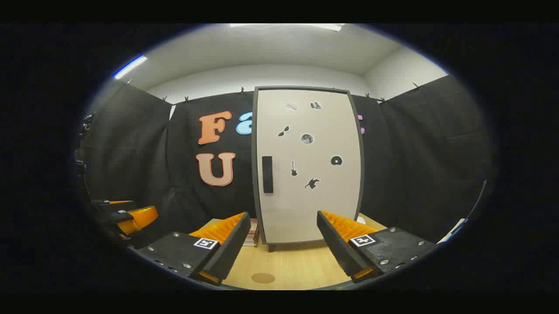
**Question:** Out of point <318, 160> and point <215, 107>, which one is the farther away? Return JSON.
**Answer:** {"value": "point <215, 107>"}

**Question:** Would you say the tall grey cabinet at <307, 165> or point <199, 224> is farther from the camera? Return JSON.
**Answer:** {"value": "point <199, 224>"}

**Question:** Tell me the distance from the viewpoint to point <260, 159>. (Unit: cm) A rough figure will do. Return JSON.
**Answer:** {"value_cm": 48}

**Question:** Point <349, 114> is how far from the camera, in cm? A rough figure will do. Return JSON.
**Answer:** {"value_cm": 52}

